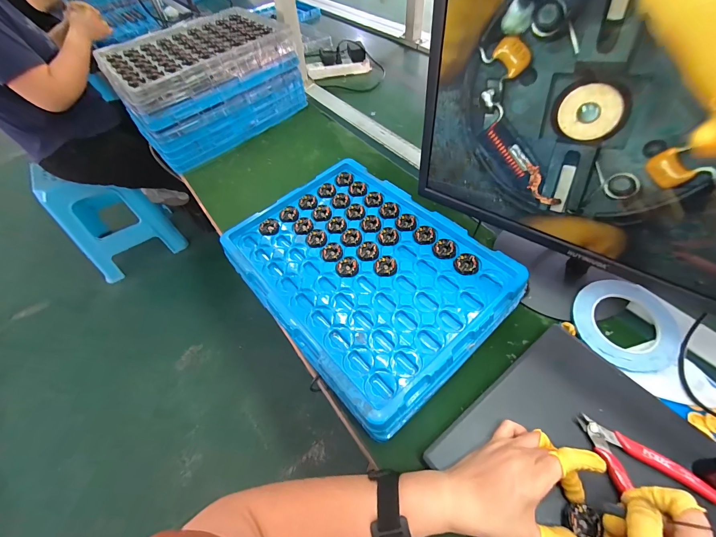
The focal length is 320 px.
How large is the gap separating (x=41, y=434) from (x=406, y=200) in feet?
5.171

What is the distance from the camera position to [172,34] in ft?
2.504

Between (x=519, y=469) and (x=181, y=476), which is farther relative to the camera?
(x=181, y=476)

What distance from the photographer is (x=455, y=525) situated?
11.36 inches

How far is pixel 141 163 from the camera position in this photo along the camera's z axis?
4.399ft

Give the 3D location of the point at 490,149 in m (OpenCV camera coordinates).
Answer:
(0.167, -0.151, 0.403)

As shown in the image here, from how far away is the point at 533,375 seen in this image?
1.266 feet

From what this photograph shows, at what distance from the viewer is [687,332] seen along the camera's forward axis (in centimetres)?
40.5

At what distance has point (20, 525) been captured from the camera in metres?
1.013

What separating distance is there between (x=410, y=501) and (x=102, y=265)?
5.446ft

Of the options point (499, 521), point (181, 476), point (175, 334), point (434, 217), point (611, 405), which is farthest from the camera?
point (175, 334)

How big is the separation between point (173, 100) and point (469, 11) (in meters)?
0.581

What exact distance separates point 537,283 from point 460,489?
0.304 m

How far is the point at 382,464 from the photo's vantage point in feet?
1.223

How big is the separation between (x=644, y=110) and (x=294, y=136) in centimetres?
65.9

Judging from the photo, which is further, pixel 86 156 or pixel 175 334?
pixel 175 334

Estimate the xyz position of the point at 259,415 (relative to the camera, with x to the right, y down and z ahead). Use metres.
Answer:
(-0.338, 0.506, 1.093)

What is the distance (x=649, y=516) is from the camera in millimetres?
255

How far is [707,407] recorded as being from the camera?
356 millimetres

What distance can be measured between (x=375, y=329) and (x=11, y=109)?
1.328 metres

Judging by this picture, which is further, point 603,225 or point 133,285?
point 133,285

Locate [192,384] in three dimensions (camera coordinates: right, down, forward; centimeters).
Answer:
(-61.9, 43.2, 118.8)

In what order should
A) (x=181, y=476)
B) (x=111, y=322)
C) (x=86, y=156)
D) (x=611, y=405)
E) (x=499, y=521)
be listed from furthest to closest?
(x=111, y=322) > (x=86, y=156) > (x=181, y=476) > (x=611, y=405) > (x=499, y=521)
